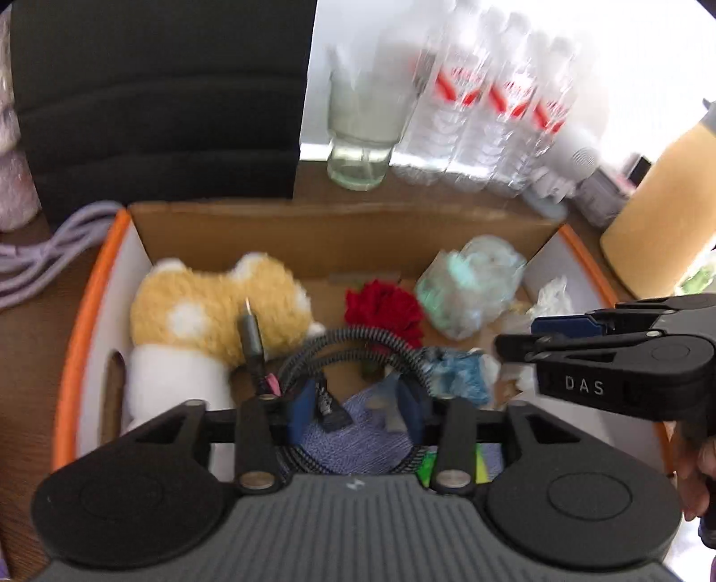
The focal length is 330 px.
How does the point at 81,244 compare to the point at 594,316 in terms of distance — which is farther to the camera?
the point at 81,244

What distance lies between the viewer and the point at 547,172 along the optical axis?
36.8cm

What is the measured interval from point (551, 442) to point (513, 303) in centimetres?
17.9

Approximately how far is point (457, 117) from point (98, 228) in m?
0.347

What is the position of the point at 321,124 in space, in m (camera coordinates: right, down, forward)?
(-0.037, -0.184, 0.316)

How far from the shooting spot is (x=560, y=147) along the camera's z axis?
1.069 ft

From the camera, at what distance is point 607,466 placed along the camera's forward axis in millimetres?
51

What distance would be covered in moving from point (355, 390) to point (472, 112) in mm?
292

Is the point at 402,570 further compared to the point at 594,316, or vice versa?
the point at 594,316

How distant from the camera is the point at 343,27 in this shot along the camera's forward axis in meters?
0.243

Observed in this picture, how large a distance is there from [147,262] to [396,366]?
0.545ft

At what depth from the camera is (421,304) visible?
0.220 meters

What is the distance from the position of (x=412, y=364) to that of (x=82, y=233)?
273 millimetres

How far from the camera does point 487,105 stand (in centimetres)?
28.2

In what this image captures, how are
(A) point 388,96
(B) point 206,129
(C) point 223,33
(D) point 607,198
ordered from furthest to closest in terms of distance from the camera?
1. (D) point 607,198
2. (A) point 388,96
3. (B) point 206,129
4. (C) point 223,33

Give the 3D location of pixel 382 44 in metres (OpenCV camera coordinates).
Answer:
(0.026, -0.256, 0.264)

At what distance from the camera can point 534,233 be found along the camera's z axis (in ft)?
0.798

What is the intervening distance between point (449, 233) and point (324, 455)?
0.164m

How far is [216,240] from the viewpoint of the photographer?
0.190m

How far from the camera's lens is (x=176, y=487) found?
0.166ft

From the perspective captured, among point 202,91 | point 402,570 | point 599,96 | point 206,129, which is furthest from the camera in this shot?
point 599,96

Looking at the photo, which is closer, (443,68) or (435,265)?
(435,265)

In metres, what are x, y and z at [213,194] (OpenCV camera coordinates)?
(-0.119, -0.088, 0.251)
